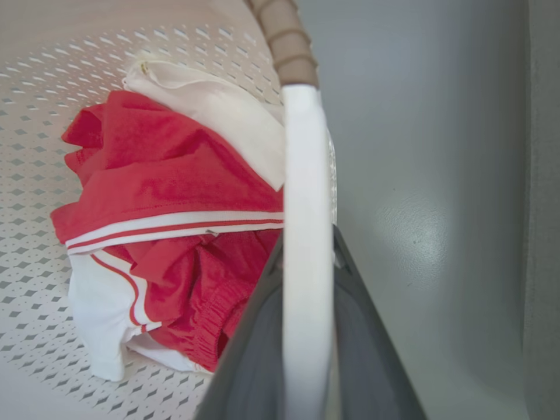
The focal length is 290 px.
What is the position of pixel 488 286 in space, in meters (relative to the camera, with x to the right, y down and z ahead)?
(0.177, 0.065, 0.228)

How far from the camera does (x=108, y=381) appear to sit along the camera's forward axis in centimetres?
19.1

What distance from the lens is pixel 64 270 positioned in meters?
0.236

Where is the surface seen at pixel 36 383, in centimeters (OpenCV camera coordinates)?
(-15.5, 11.1, 18.2)

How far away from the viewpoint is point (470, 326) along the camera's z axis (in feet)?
0.757

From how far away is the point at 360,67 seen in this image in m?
0.264

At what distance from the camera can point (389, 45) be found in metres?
0.257

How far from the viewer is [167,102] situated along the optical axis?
18.6 cm

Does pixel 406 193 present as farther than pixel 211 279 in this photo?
Yes

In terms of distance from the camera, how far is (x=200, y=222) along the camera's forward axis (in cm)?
18.2

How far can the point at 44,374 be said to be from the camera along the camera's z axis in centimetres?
18.7

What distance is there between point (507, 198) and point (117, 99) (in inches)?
11.99

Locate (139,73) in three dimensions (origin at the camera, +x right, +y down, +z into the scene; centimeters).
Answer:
(-8.9, -8.6, 18.2)

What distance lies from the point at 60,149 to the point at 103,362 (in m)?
0.165

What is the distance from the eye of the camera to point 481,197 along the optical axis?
233 millimetres

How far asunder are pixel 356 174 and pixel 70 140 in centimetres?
24.0

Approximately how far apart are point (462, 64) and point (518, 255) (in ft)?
0.569

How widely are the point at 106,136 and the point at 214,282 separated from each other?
0.113 metres

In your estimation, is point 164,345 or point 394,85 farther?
point 394,85

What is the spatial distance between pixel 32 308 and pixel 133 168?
0.142 m
